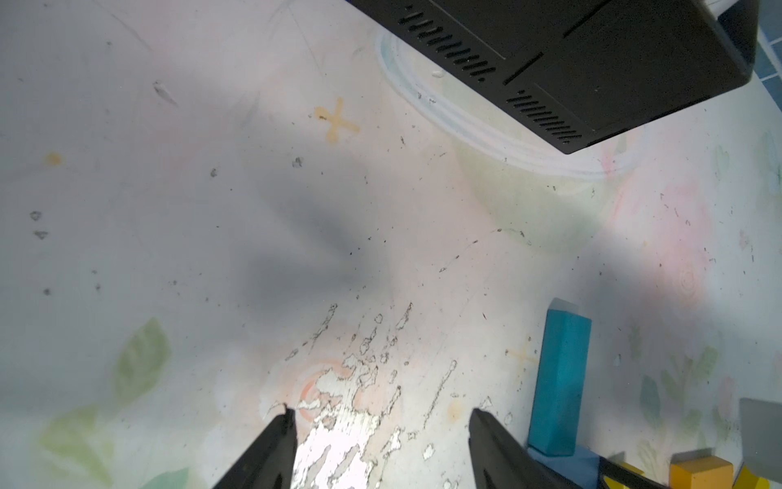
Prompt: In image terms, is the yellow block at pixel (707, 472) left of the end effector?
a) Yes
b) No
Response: b

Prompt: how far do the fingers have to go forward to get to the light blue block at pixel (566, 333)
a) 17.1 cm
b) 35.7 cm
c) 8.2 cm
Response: c

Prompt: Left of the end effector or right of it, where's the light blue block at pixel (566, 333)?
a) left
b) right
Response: b

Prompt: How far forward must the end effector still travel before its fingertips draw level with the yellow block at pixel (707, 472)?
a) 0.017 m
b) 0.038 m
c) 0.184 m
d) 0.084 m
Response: d

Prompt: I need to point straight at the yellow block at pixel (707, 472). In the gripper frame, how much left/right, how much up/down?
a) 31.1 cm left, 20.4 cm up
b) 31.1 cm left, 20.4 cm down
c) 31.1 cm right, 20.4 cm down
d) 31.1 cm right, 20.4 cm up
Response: c

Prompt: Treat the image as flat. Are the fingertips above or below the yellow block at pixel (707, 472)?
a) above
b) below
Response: a

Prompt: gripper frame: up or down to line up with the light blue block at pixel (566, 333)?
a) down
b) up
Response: a

